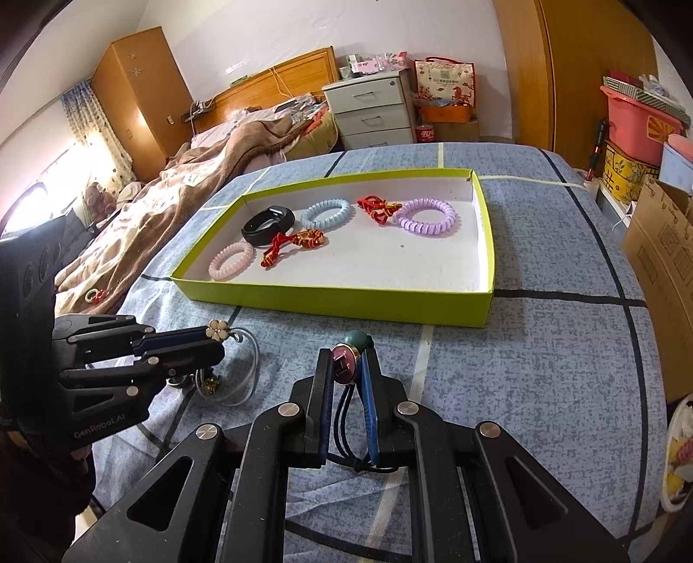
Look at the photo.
Looking through the camera, pixel 162,99 is about 143.3 cm away.
The picture puts pixel 131,290 at a depth of 30.7 cm.
In camera coordinates, pixel 540,287 has a depth of 14.7 cm.
Relative to the camera, pixel 357,82 sits at a depth of 99.7 cm.
In camera coordinates, pixel 493,302 has a depth of 15.3 cm.
Between pixel 404,494 and pixel 166,325, the greater distance from the camera belongs to pixel 166,325.
Measured in 3D, the distance from pixel 540,287 to pixel 493,302 is 4.0 cm.
